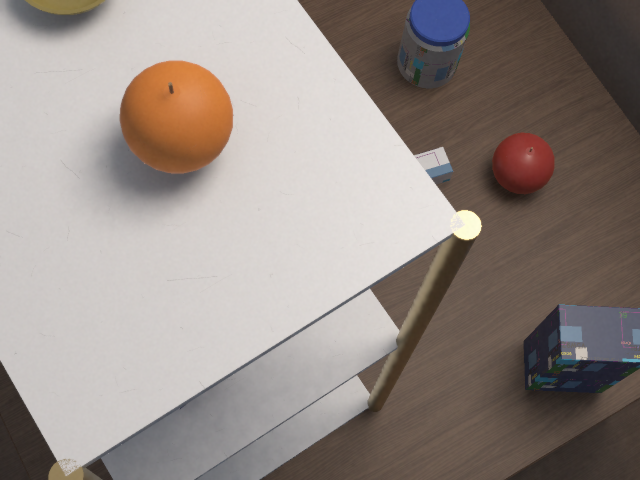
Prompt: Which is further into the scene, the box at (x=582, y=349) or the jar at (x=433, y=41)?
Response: the jar

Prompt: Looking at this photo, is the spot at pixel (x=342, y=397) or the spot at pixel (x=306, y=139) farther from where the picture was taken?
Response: the spot at pixel (x=342, y=397)

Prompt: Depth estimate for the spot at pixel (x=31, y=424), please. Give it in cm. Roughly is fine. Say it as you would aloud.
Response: one hundred twenty-two centimetres

